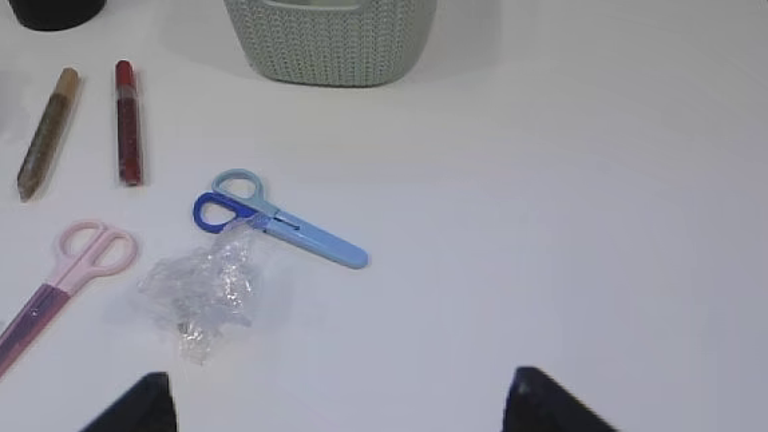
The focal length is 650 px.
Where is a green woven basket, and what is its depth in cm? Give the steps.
Pixel: (328, 15)
Opposite edges: (232, 21), (431, 21)
Apparent span = 431 − 232 = 199 px
Actual span ≈ 14.7 cm
Depth = focal length × actual span / apparent span = 650 × 14.7 / 199 = 48.0 cm
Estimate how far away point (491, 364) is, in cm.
36.3
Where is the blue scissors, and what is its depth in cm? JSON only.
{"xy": [280, 222], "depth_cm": 42.1}
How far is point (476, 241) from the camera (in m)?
0.41
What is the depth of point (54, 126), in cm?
48.1
